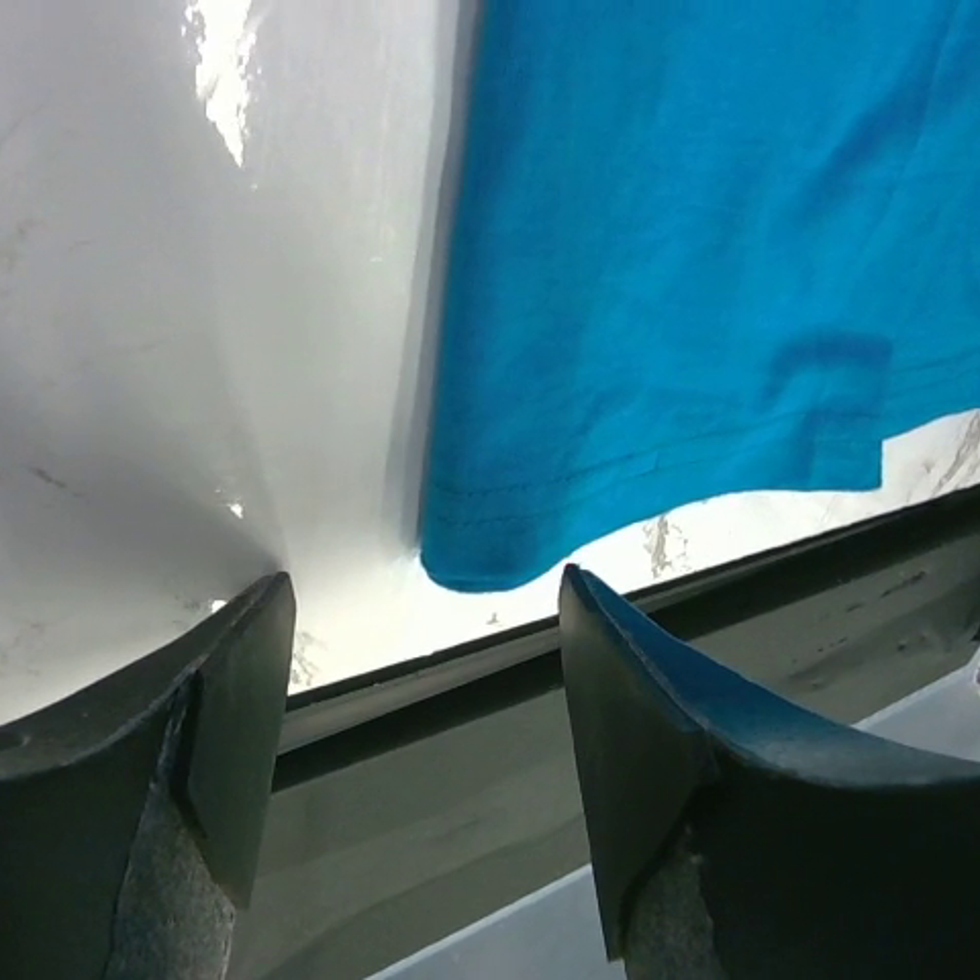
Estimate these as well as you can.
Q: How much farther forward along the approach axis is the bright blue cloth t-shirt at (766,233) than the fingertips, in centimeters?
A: 5.8
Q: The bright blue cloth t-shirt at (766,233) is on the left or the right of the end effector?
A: right
